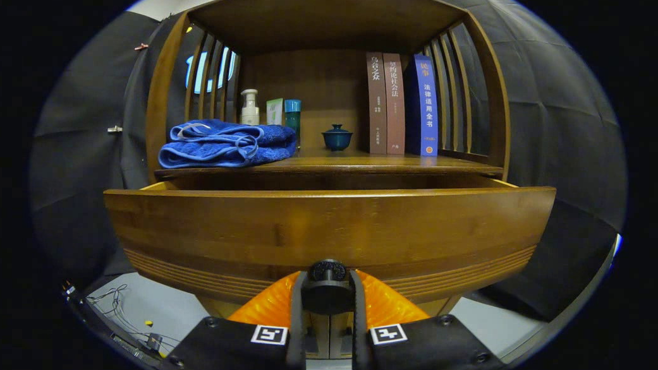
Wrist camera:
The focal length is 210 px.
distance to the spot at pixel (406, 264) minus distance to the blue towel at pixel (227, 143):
-75 millimeters
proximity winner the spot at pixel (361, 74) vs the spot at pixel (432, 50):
the spot at pixel (432, 50)
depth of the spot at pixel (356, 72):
508 millimeters
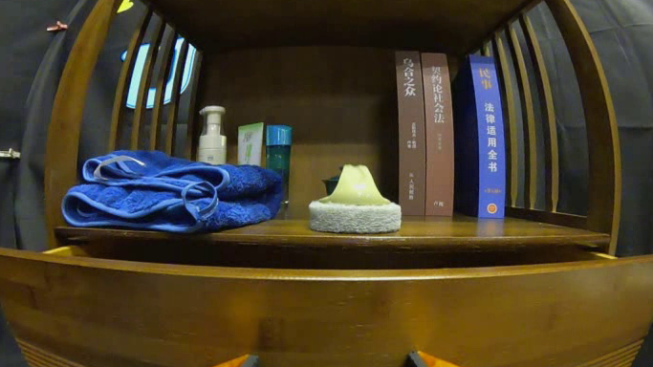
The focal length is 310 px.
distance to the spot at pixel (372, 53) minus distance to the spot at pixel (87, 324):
446 millimeters
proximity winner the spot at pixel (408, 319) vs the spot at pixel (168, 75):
the spot at pixel (408, 319)
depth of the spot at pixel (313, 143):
557 millimeters
